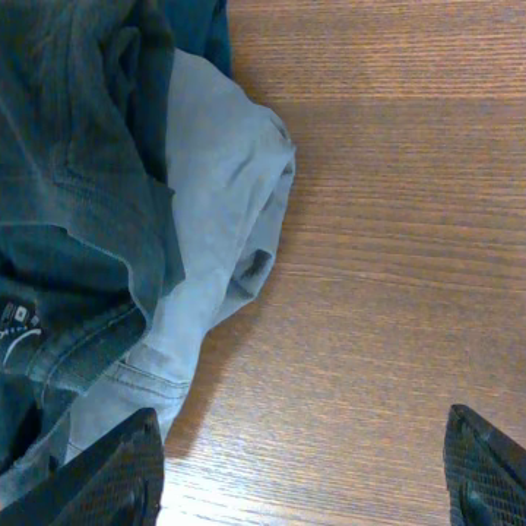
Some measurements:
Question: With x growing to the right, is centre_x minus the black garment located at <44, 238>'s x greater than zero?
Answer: yes

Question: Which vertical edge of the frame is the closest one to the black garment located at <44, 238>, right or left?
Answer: left

